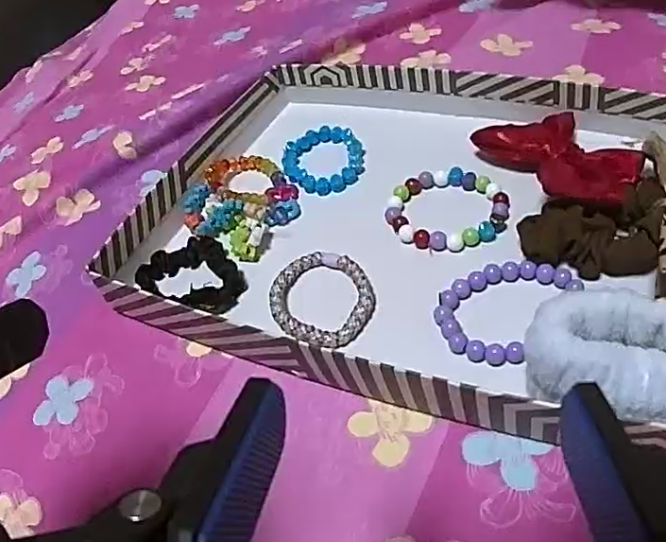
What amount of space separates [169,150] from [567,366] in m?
0.367

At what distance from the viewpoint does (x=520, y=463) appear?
223mm

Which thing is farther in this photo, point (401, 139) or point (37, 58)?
point (37, 58)

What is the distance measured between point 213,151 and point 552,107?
0.235 metres

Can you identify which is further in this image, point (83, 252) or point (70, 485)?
point (83, 252)

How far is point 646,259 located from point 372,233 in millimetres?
154

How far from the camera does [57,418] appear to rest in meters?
0.298

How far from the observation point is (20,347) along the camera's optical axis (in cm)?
15.9

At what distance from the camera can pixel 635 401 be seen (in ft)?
0.622

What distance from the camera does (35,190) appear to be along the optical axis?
18.10 inches

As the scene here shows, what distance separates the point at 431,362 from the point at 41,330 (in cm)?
17.3

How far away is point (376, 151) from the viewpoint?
38.6 centimetres

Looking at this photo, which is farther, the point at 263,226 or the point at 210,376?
the point at 263,226

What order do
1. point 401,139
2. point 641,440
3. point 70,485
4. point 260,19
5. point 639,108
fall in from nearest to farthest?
1. point 641,440
2. point 70,485
3. point 639,108
4. point 401,139
5. point 260,19

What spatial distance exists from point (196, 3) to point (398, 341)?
0.618 m

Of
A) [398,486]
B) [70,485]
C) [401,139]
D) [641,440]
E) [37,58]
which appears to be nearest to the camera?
[641,440]

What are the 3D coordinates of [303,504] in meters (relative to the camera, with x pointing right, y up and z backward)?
(-0.015, -0.100, -0.235)

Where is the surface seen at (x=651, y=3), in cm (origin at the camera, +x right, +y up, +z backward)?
(31.5, 27.1, -47.4)

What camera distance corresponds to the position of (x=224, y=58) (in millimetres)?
573

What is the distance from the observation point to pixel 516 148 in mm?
333

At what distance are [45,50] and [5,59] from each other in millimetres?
138

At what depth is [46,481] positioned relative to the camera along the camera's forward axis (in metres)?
0.271

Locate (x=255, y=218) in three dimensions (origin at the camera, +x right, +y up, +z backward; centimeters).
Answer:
(-4.7, 3.1, -34.9)
